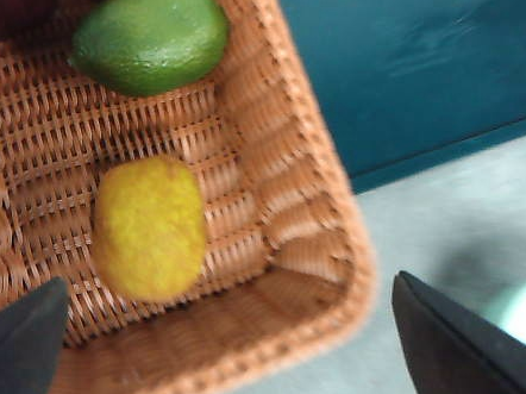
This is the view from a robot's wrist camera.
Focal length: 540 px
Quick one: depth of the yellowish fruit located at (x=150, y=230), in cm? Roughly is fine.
Approximately 25 cm.
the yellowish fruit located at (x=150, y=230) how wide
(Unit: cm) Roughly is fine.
Approximately 5 cm.
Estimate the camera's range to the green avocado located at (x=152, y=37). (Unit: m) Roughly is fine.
Approximately 0.27 m.
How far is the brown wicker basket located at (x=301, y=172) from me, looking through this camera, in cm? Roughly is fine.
Approximately 28 cm.
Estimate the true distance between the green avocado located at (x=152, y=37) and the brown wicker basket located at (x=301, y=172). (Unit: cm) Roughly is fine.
Approximately 10 cm.
